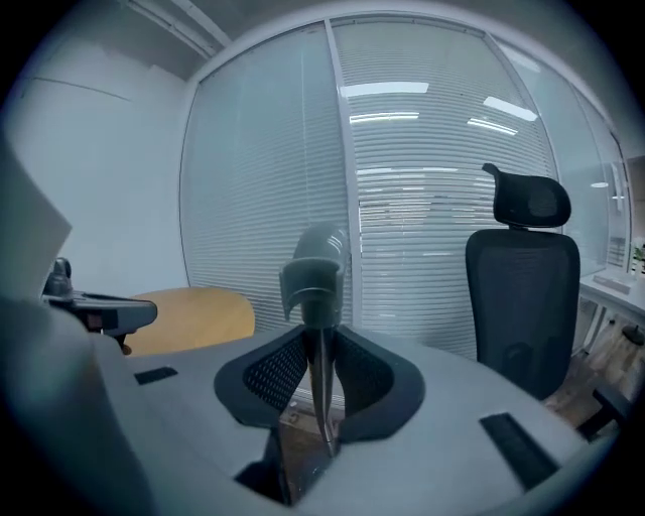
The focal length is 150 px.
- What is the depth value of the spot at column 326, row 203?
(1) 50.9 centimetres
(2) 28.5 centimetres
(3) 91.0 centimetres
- 1
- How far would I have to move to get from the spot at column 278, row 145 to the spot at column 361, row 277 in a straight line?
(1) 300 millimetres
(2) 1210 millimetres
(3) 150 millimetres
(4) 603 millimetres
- 4
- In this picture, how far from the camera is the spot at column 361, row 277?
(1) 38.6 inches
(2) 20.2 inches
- 2
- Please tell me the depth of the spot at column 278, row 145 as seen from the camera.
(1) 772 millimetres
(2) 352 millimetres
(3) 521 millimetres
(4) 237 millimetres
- 3
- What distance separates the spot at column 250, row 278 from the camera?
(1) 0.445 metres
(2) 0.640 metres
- 2
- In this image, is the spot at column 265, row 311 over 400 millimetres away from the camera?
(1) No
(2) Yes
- 2
